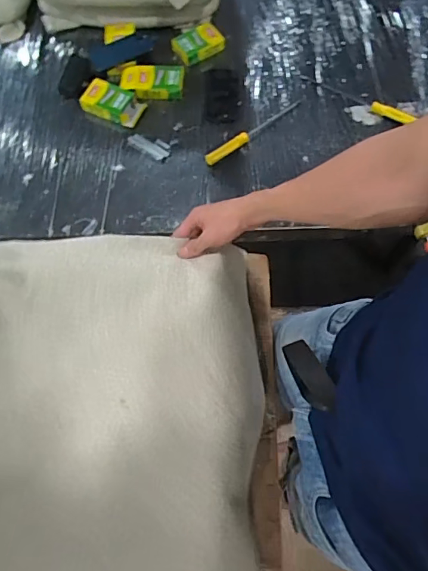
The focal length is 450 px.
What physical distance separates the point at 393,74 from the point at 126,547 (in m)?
1.17

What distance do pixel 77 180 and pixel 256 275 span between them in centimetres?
56.4

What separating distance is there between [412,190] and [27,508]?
548mm

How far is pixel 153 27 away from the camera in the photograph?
4.121 feet

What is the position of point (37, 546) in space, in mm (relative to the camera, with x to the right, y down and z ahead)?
(-203, 301, 522)

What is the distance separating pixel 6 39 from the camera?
123.2cm

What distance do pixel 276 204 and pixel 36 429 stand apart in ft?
1.37

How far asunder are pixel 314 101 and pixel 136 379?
84.8cm

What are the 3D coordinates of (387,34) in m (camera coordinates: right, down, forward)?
(0.469, -0.677, 1.223)

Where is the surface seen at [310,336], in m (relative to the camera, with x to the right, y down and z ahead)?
(0.127, 0.067, 0.595)

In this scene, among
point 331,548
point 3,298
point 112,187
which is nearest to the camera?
point 331,548

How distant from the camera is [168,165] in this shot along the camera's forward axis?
105.7cm

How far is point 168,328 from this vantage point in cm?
61.4

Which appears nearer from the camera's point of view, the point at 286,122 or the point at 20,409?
the point at 20,409

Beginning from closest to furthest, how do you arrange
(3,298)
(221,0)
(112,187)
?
(3,298) → (112,187) → (221,0)

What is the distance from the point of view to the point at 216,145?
108.3 cm

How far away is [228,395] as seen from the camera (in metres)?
0.58

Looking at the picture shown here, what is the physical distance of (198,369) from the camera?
59.3cm

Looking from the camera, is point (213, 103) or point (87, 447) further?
point (213, 103)

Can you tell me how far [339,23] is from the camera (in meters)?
1.24

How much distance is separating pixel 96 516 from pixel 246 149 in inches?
32.78

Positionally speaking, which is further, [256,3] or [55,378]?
[256,3]

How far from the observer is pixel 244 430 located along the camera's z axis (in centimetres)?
57.5
